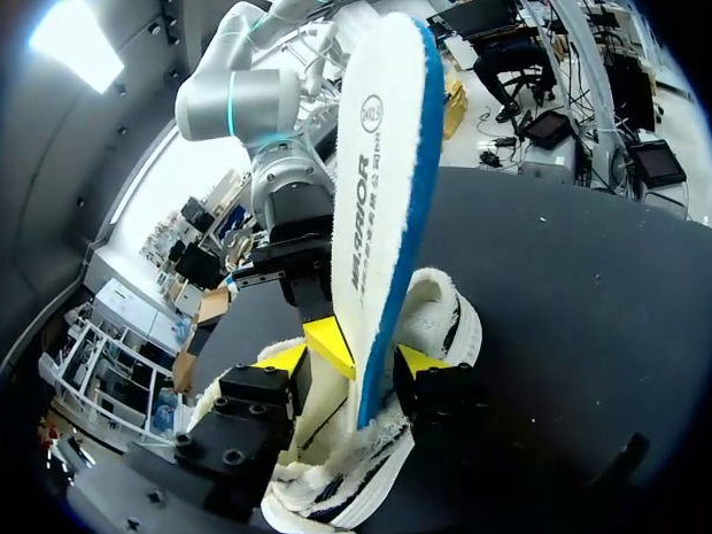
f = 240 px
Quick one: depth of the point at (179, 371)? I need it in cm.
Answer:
126.0
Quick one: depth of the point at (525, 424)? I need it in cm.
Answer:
9.9
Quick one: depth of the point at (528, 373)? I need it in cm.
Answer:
11.9
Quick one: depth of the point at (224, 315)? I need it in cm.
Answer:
56.1
